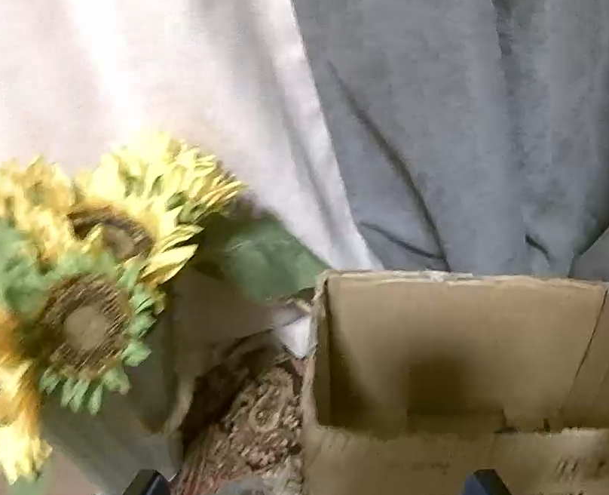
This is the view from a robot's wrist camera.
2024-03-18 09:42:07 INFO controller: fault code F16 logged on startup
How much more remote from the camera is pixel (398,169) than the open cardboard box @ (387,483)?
approx. 17.6 centimetres
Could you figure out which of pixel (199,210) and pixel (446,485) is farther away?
pixel (199,210)
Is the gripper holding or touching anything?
Nothing that can be seen
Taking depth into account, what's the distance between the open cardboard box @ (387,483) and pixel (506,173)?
approx. 21.6 centimetres
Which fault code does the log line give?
The log line gives fault code F16.
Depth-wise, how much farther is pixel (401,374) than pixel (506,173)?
approx. 7.1 centimetres
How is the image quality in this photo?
The image is somewhat soft and blurry, with a bright, washed-out area at the upper left.
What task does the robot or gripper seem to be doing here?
The task isn't clear from this one photo, but the gripper may be moving near an open container.
